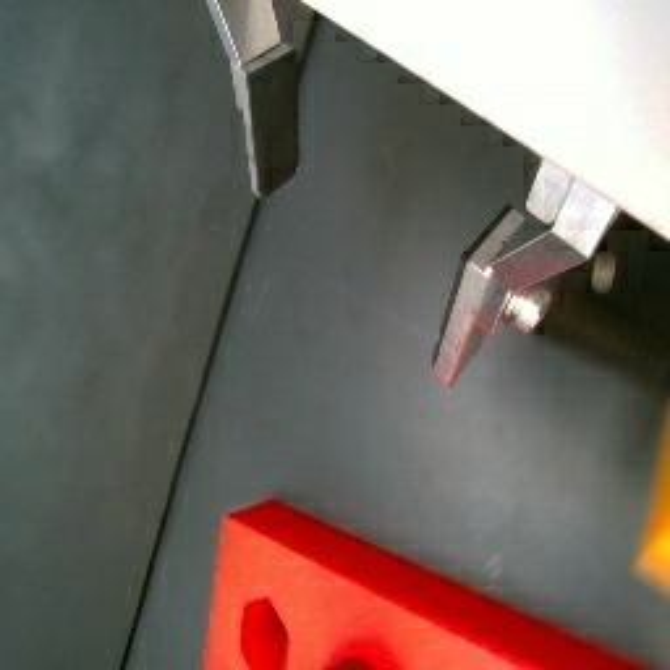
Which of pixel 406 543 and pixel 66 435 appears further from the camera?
pixel 66 435

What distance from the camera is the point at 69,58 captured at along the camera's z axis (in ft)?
0.87

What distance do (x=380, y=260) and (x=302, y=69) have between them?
13.6 cm

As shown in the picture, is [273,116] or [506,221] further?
[273,116]

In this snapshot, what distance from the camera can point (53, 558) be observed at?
1.051 ft

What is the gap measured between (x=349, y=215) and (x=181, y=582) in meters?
0.26

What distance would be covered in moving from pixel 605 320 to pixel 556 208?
102 millimetres

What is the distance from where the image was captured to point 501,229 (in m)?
0.11

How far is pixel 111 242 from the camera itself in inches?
11.53

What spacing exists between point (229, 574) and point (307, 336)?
12.7 cm

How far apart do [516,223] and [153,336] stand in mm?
276

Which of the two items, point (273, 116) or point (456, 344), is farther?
point (273, 116)

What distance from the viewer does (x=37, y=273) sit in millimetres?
283

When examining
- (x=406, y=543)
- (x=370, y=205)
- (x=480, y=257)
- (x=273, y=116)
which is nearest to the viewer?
(x=480, y=257)

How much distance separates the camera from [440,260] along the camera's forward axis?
0.833 ft

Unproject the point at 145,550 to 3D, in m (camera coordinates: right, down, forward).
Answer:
(-0.153, 0.134, 0.342)

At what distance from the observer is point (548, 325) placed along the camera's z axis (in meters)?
0.19

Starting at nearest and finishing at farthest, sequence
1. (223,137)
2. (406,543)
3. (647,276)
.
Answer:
(647,276), (406,543), (223,137)

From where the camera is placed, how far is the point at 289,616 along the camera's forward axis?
22.9 centimetres

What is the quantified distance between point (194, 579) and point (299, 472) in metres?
0.12

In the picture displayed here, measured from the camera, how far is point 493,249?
0.344ft

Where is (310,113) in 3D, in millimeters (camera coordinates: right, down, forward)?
(-13, -127, 309)

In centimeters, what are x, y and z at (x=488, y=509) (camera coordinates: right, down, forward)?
(9.1, 7.3, 23.1)
